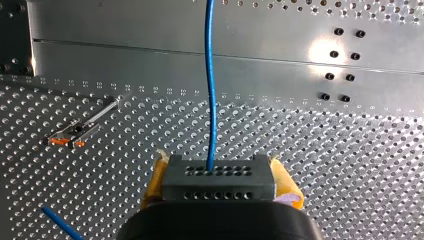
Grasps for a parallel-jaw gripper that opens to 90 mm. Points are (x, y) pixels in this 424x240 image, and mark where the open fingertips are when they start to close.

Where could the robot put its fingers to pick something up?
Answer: [[73, 118], [76, 148]]

